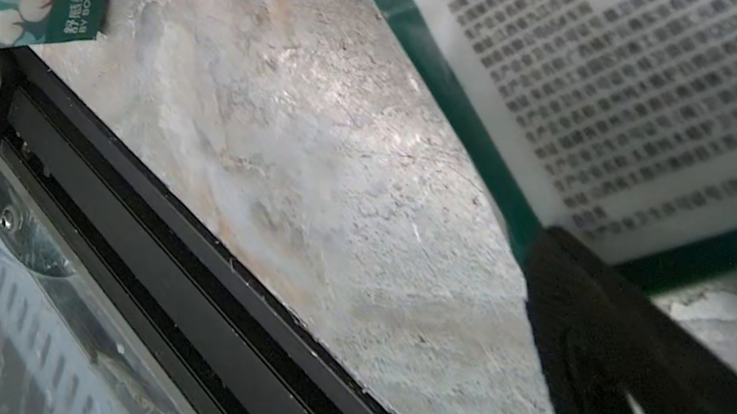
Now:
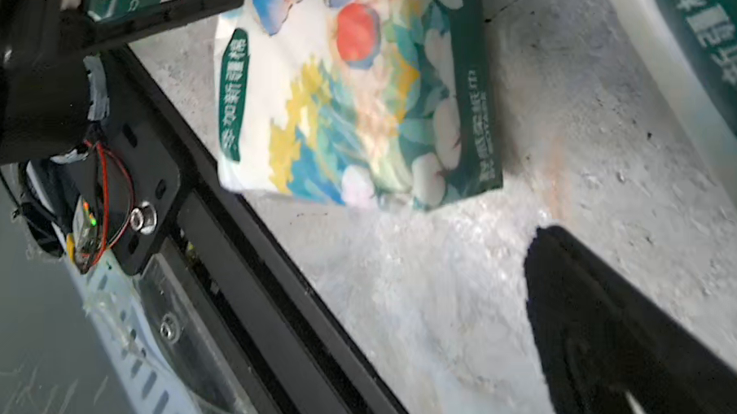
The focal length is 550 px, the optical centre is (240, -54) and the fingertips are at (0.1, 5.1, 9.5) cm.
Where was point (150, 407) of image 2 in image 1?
[4, 301]
